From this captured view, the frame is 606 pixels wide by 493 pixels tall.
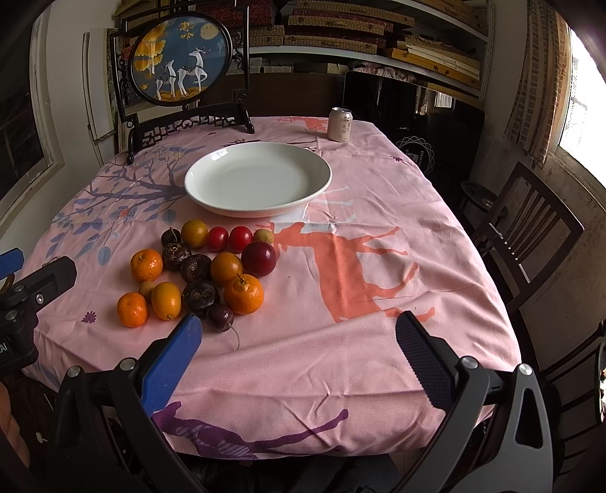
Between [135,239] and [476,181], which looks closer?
[135,239]

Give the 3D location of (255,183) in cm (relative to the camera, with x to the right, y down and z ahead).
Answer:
(-7.8, -11.2, 39.6)

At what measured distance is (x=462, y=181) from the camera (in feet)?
3.781

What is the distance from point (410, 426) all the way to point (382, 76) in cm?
139.7

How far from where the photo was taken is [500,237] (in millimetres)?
594

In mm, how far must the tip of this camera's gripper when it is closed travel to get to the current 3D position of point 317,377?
93

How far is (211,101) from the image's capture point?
1.126 meters

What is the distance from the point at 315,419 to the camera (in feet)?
0.509

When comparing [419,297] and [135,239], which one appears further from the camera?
[135,239]

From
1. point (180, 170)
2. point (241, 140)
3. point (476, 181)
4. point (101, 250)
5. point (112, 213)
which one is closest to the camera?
point (101, 250)

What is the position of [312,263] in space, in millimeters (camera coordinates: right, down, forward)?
(15, 19, 283)

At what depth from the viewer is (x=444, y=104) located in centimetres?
98.9

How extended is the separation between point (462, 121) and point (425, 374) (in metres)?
1.591

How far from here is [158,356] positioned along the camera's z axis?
67mm

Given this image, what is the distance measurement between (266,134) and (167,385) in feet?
2.146

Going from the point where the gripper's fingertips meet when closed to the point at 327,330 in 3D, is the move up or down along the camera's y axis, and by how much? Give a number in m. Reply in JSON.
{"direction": "down", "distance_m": 0.045}

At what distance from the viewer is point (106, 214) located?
338 mm

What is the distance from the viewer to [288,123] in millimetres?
690

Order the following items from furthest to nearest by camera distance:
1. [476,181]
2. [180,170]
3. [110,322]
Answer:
[476,181] > [180,170] > [110,322]

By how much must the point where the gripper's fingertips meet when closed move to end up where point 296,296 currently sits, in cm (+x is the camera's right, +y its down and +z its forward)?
(-0.5, 1.6, 12.1)

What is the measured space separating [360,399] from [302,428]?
56 mm

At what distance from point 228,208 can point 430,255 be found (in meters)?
0.286

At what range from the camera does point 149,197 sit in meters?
0.372

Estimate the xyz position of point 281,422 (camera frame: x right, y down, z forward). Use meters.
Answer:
(-0.015, 0.143, 0.151)

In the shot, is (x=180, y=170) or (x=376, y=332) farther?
(x=180, y=170)

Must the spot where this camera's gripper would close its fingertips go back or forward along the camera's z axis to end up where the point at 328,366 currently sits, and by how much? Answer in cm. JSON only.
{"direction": "forward", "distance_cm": 6.0}

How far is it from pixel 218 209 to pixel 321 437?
289mm
